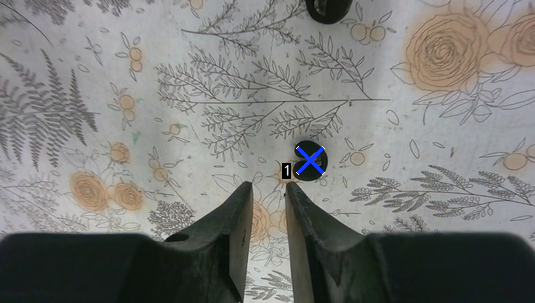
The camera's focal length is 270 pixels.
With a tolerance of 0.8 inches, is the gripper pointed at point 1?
no
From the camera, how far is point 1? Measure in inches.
7.4 inches
